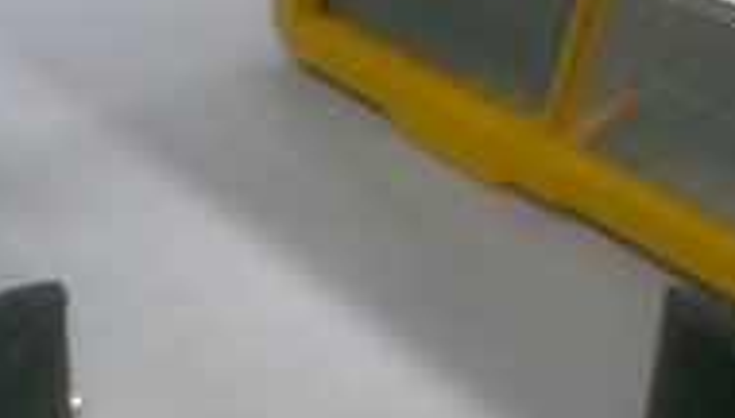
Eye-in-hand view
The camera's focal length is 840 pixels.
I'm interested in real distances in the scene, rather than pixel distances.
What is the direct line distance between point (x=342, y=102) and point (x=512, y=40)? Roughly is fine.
0.08m
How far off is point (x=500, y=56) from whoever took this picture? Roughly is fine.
0.32m
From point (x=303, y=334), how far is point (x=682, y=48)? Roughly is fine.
0.15m
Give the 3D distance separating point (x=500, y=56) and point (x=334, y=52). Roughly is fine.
0.07m
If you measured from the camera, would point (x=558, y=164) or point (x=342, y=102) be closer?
point (x=558, y=164)
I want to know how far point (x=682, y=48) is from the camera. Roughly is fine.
0.27m
